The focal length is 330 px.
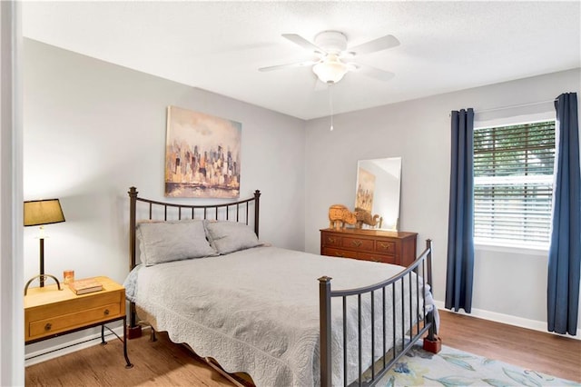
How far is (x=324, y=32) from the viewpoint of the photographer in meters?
2.41

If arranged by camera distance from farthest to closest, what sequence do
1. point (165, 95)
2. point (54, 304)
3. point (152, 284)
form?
point (165, 95), point (152, 284), point (54, 304)

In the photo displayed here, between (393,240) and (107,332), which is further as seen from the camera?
(393,240)

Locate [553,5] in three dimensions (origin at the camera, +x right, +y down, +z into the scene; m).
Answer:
(1.69, -1.21, 2.10)

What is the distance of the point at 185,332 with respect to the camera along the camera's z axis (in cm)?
229

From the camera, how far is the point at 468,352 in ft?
9.25

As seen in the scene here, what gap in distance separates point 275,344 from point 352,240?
2.56 m

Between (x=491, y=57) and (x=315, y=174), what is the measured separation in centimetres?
287

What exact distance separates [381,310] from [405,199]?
7.73ft

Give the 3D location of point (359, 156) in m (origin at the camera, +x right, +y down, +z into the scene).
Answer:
(0.99, -0.53, 4.71)

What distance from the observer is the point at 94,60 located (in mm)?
2977

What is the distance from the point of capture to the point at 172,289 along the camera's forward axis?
2.47m

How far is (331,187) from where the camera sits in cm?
503

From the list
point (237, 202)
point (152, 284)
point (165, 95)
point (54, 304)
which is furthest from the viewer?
point (237, 202)

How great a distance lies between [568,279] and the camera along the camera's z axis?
10.0 ft

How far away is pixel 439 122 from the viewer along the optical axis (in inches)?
157

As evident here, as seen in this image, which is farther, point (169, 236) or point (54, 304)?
point (169, 236)

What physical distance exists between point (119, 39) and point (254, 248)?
7.71ft

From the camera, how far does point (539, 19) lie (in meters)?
2.26

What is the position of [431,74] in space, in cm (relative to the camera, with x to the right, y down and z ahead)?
(143, -120, 331)

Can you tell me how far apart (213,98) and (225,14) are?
5.85 ft

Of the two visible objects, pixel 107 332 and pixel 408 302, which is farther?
pixel 107 332

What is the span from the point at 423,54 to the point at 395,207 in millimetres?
2024
